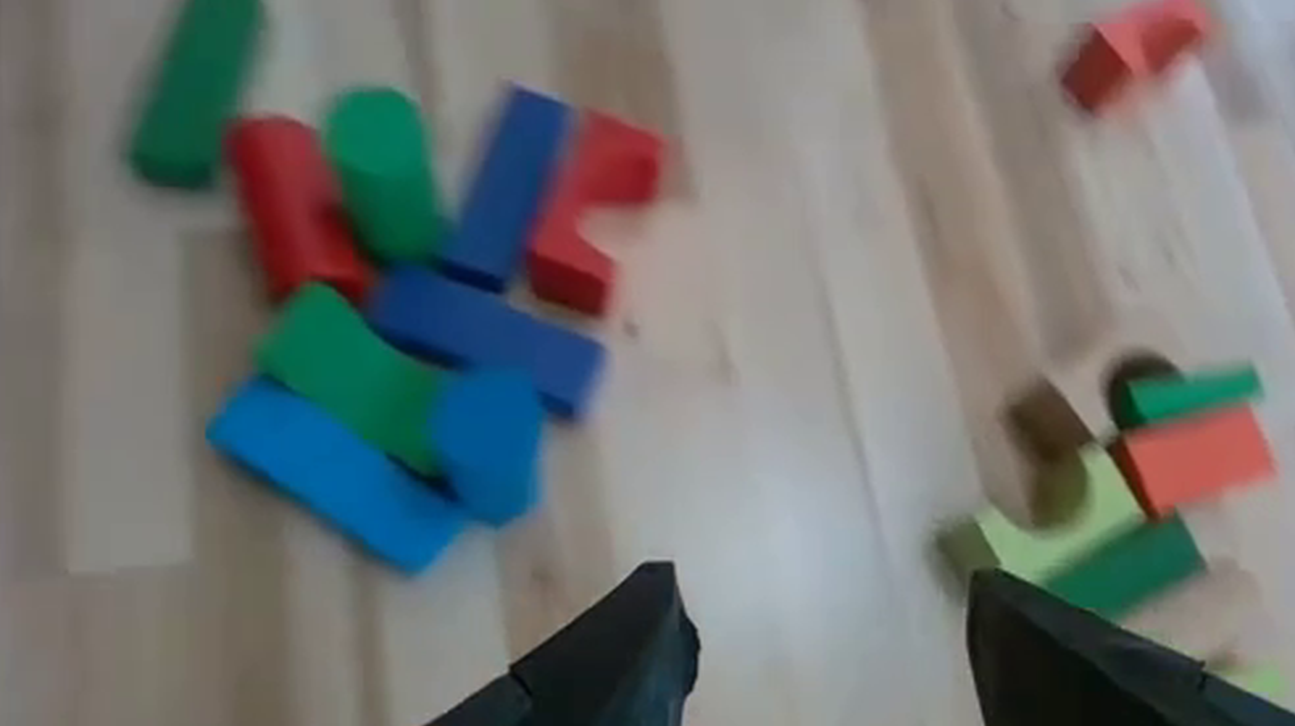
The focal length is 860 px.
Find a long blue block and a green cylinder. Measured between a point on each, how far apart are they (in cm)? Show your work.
Long blue block: pixel (277, 432), depth ≈ 25.4 cm
Green cylinder: pixel (377, 132), depth ≈ 24.2 cm
Gap in the image plane ≈ 9.2 cm
Depth gap = 25.4 − 24.2 = 1.2 cm
Total distance = √(gap in the image plane² + depth gap²) = √(9.2² + 1.2²) = 9.3 cm
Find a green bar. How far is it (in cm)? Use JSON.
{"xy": [201, 77], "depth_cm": 28.0}
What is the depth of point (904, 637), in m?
0.300
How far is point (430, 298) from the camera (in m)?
0.278
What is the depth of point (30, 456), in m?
0.251
